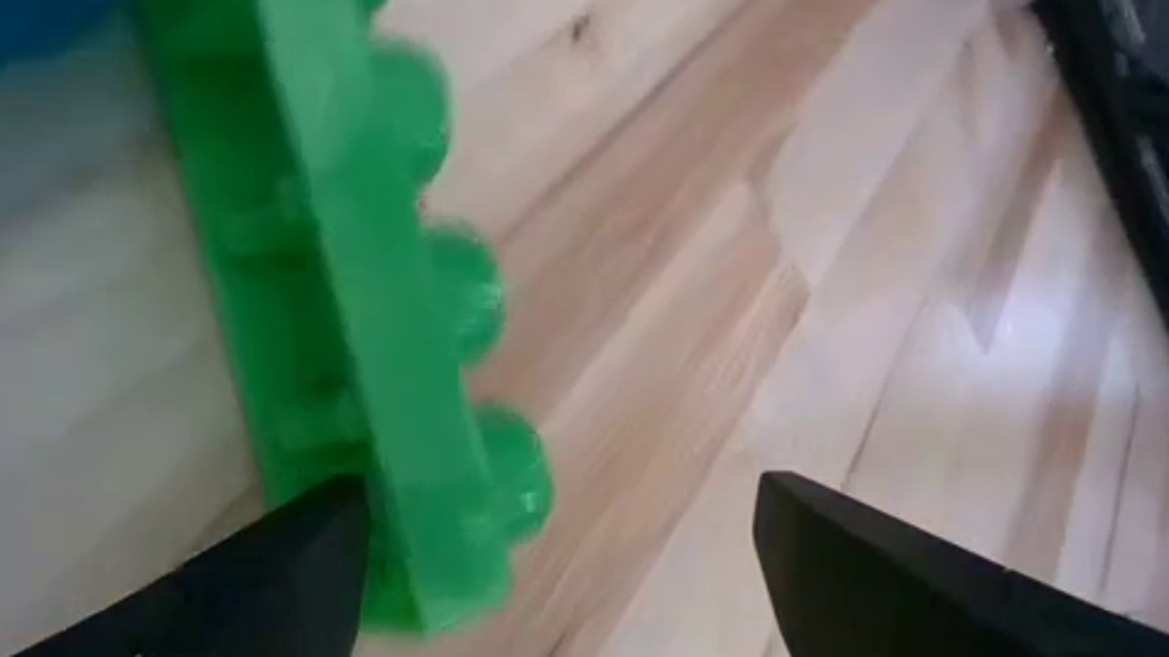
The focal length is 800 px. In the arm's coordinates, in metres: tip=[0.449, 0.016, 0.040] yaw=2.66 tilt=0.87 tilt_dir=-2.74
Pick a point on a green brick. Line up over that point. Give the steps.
Green brick: pixel (356, 295)
Spot straight below the gripper: (511, 520)
Gap right in the picture ≈ -0.030 m
Gap up in the picture ≈ 0.027 m
Picture right, in the arm's axes = (cos(yaw), sin(yaw)) = (cos(2.66), sin(2.66)) = (-0.886, 0.463)
Picture up, in the arm's axes = (-sin(yaw), cos(yaw)) = (-0.463, -0.886)
Move = gap right * picture right + gap up * picture up = -0.030 * (-0.886, 0.463) + 0.027 * (-0.463, -0.886) = (0.014, -0.038) m
Target = tip + move = (0.449, 0.016) + (0.014, -0.038) = (0.463, -0.022) m
Length of the move = sqrt(0.014^2 + (-0.038)^2) = 0.040 m
Lined up before moving (within 0.02 m)? 0.040 >= 0.02, so no
